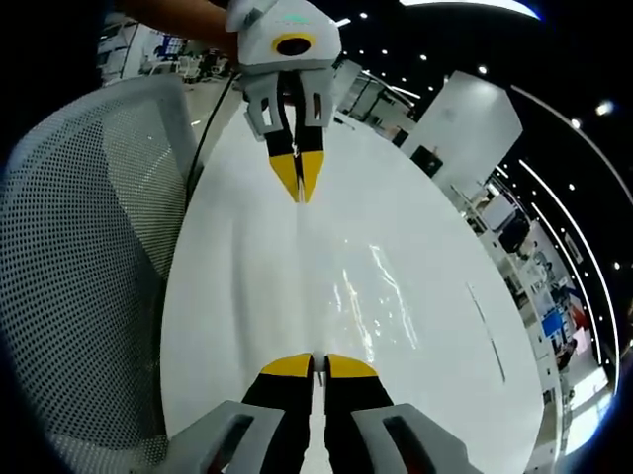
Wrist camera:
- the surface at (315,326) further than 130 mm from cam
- yep
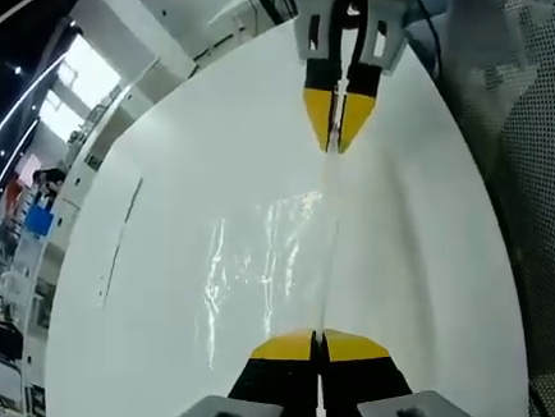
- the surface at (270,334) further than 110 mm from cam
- yep
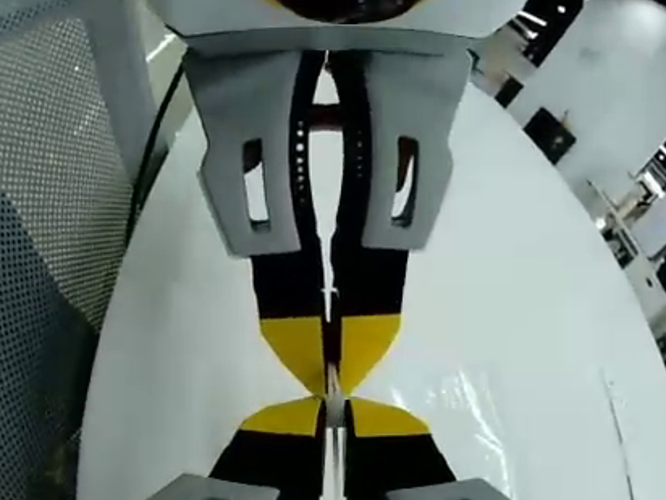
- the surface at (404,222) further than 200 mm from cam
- nope
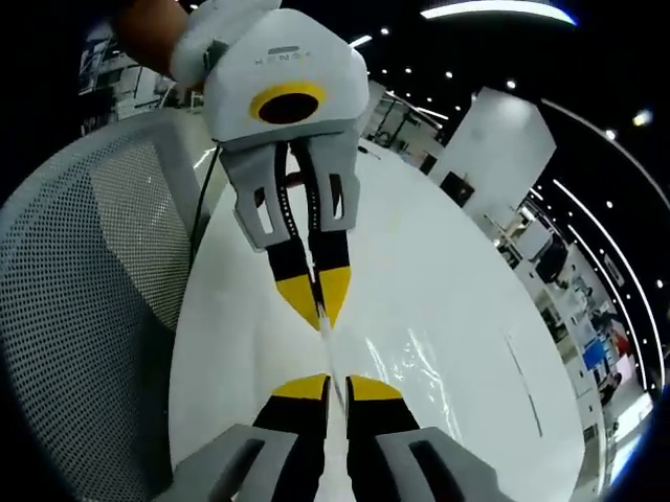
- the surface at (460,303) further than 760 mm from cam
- nope
